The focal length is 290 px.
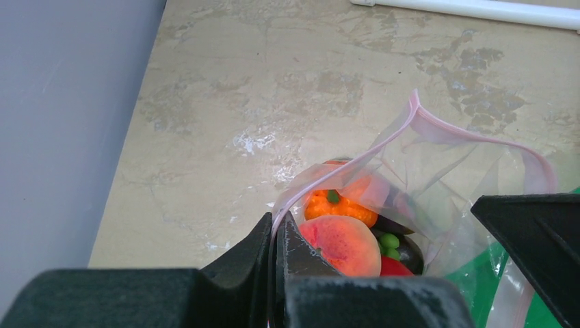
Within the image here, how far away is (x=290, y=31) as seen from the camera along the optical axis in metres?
0.519

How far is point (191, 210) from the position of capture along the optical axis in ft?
1.442

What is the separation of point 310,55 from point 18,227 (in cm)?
48.0

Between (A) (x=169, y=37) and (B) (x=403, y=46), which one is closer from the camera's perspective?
(B) (x=403, y=46)

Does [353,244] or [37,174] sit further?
[37,174]

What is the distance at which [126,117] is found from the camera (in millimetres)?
518

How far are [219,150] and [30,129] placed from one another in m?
0.244

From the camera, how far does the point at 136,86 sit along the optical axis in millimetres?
538

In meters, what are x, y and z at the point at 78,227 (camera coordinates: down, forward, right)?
(0.093, 0.446, -0.332)

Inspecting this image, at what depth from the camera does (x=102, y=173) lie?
480 millimetres

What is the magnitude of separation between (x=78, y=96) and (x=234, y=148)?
250 mm

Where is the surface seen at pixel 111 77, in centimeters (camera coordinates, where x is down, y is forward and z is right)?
(-15.4, 50.4, -31.7)

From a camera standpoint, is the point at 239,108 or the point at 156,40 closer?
the point at 239,108

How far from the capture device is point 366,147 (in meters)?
0.429

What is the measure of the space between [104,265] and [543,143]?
2.118 feet

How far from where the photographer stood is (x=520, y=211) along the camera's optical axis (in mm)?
157

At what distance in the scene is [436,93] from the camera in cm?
43.8
